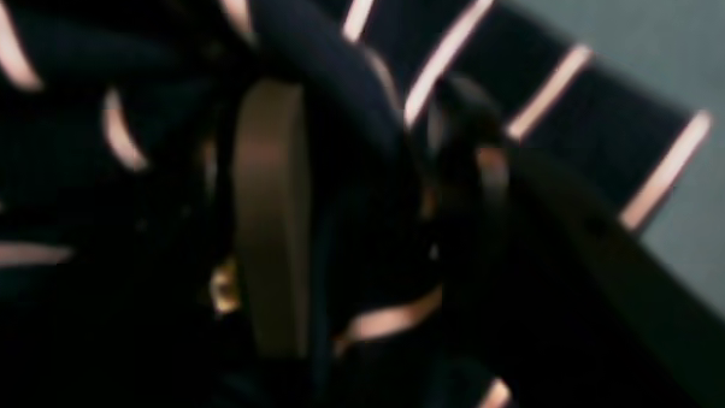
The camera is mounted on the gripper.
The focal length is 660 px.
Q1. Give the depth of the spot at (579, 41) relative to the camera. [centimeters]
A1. 13.8

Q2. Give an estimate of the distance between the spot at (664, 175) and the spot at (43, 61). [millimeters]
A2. 123

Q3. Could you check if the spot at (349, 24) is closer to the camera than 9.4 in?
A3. yes

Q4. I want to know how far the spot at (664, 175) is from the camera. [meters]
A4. 0.136

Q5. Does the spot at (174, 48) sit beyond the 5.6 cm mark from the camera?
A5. yes

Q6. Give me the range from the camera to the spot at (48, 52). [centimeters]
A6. 11.8

